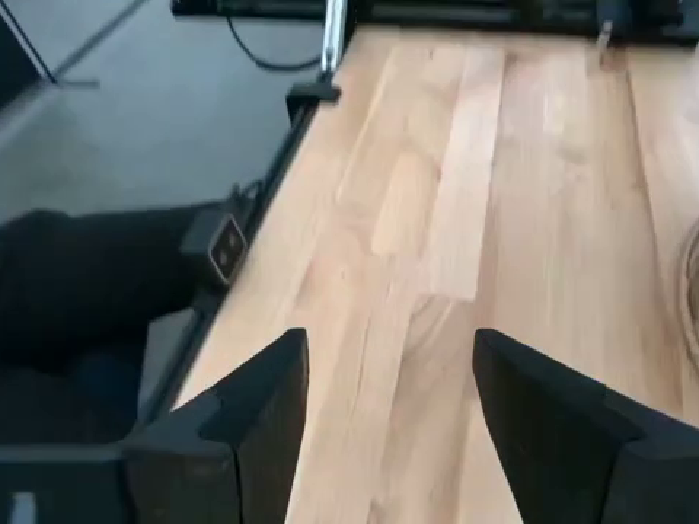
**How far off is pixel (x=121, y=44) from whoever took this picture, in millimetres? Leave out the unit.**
2443

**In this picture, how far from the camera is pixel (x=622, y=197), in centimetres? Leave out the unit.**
41.7

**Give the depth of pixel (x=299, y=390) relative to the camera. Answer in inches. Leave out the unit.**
3.5

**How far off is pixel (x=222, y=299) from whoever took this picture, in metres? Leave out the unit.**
0.386

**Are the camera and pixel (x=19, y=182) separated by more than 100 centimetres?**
Yes.

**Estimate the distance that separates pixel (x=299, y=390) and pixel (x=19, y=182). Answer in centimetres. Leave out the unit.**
219.5

